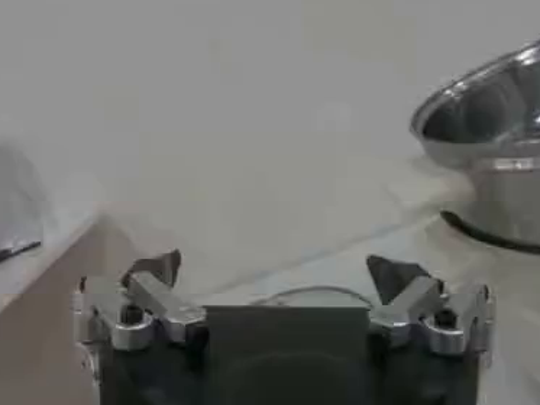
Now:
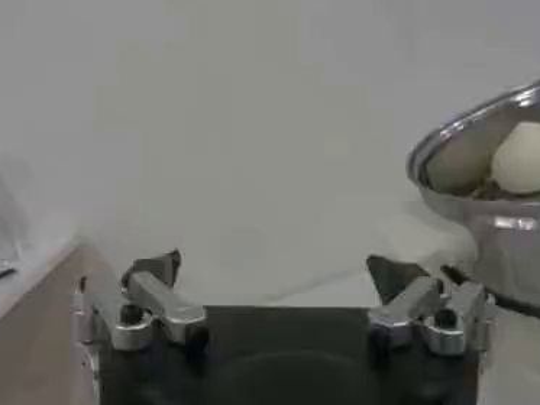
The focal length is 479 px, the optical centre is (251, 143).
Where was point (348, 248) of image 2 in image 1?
[360, 215]
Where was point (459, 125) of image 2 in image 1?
[463, 84]
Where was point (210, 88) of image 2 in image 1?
[221, 63]
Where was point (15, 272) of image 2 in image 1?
[40, 247]
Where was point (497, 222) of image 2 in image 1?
[496, 166]
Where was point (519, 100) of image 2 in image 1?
[521, 59]
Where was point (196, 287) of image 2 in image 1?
[211, 259]
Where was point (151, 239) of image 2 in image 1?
[167, 216]
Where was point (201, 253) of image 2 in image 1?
[218, 225]
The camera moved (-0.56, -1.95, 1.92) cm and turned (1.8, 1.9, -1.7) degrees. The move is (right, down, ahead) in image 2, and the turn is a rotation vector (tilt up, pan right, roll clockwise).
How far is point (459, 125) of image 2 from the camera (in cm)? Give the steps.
Same point in image 1: (463, 84)
Lens distortion: small
With the camera's turn undone = (463, 84) rotated by (-1.8, -1.9, 1.7) degrees = (445, 106)
Shift in y = 106 − 125 = -19 px
Pixels from centre = 106 − 143 = -37 px
Depth = (focal length × move down − pixels from centre × move ahead) ÷ shift = (479 × (-1.95) − (-37) × 1.92) ÷ (-19) = (-934.05 − (-71.04)) ÷ (-19) = -863.01 ÷ (-19) = 45.4 cm
